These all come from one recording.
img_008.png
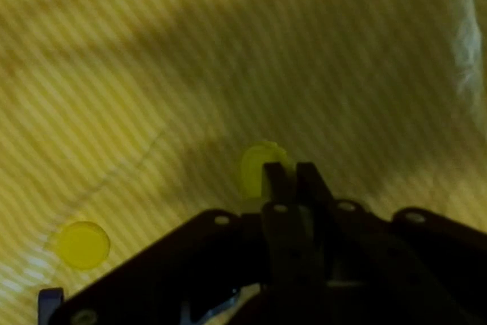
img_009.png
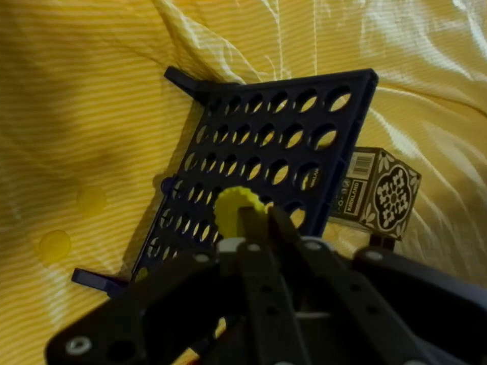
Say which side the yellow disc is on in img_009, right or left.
left
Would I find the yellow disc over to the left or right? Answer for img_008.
left
